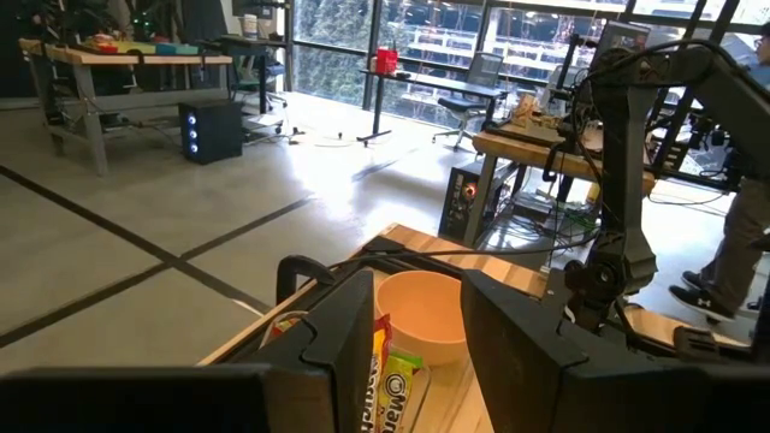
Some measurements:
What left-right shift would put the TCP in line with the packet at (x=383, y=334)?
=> For the packet at (x=383, y=334): 1.5 cm to the left.
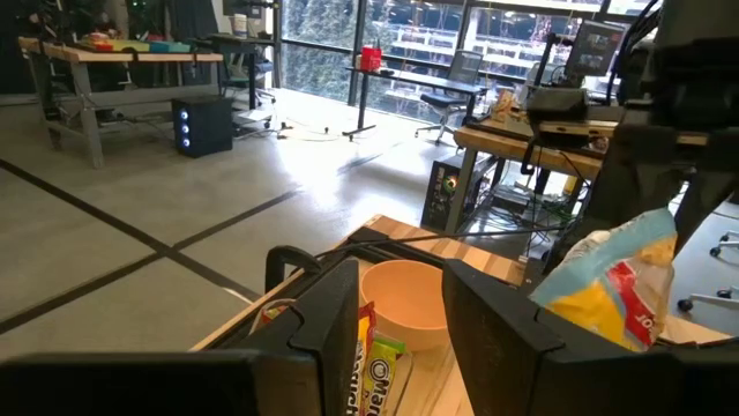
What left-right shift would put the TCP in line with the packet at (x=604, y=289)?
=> For the packet at (x=604, y=289): 11.2 cm to the right.
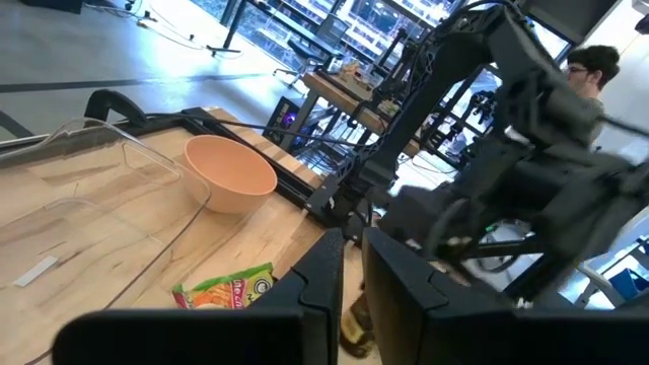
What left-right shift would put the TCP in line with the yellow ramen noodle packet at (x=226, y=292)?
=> For the yellow ramen noodle packet at (x=226, y=292): 12.0 cm to the left.
